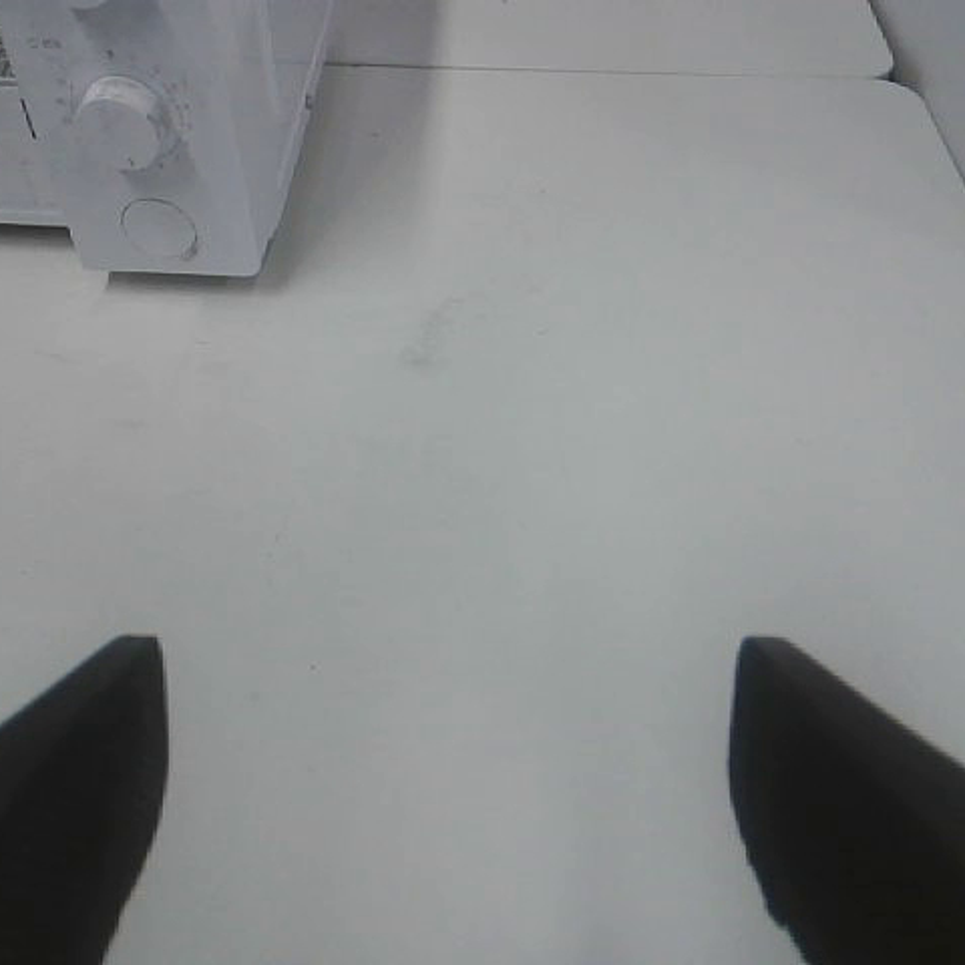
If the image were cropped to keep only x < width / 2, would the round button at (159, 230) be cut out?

no

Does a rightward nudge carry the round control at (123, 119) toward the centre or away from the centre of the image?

toward the centre

